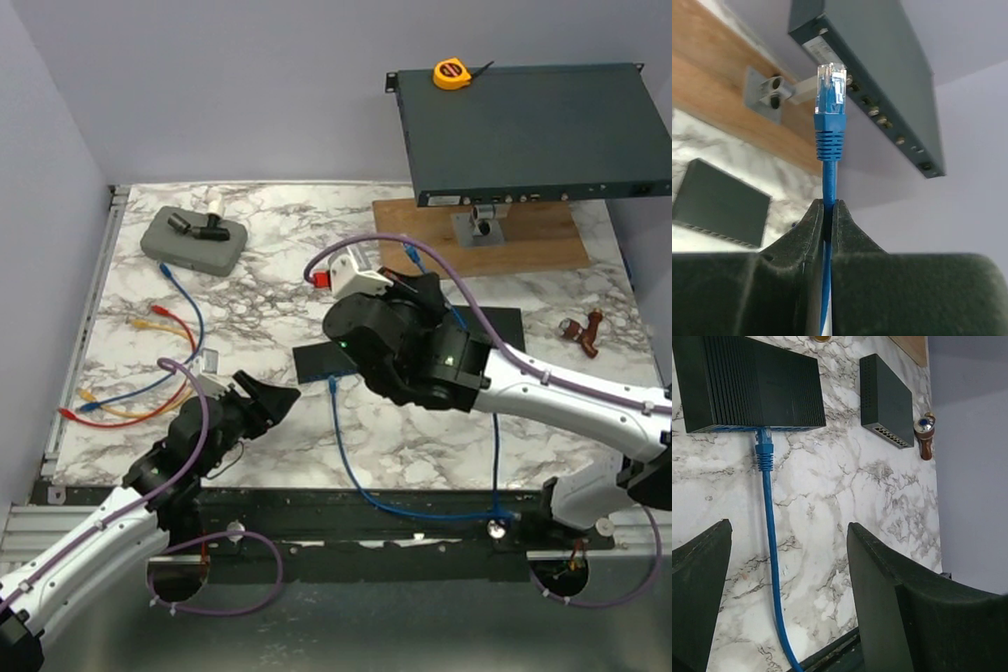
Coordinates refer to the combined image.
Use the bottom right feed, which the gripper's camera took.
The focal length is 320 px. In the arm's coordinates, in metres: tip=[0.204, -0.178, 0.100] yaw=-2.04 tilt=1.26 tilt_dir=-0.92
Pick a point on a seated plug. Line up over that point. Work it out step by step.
Seated plug: pixel (763, 448)
Going straight down, the gripper lands at: (677, 533)
Error right in the picture ≈ 0.060 m
Error up in the picture ≈ 0.067 m
Picture right, in the arm's axes = (cos(yaw), sin(yaw)) = (cos(-2.04), sin(-2.04)) = (-0.452, -0.892)
Picture up, in the arm's axes = (-sin(yaw), cos(yaw)) = (0.892, -0.452)
Move = error right · picture right + error up · picture up = 0.060 · (-0.452, -0.892) + 0.067 · (0.892, -0.452) = (0.033, -0.084) m
Goal = tip + move = (0.204, -0.178) + (0.033, -0.084) = (0.237, -0.262) m
Length of the move = √(0.033² + (-0.084)²) = 0.090 m
Lined up to begin with (within 0.02 m)? 0.090 ≥ 0.02, so no
